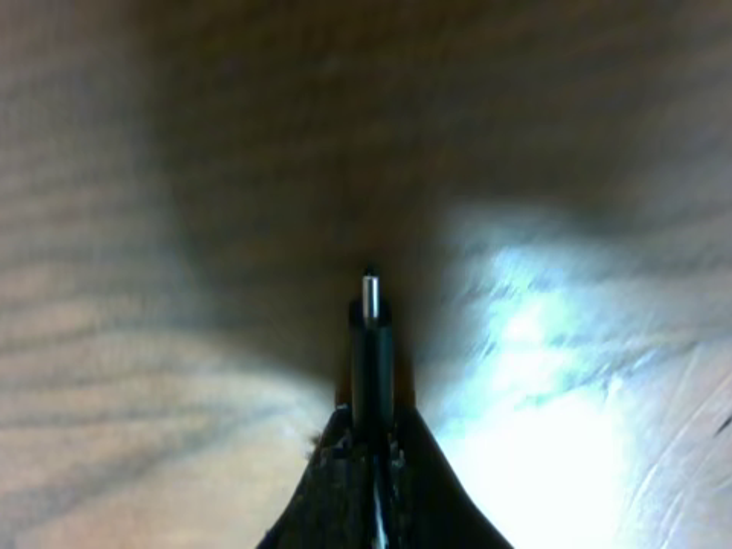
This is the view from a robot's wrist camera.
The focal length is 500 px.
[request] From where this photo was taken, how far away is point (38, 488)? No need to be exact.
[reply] That's 11 centimeters.
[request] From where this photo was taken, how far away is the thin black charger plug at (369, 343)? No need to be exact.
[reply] That's 8 centimeters.
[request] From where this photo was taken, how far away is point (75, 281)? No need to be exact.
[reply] That's 8 centimeters.
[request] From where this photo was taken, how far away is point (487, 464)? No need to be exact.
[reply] That's 10 centimeters.
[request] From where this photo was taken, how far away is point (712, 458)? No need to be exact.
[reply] That's 9 centimeters.
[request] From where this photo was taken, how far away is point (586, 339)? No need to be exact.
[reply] That's 8 centimeters.
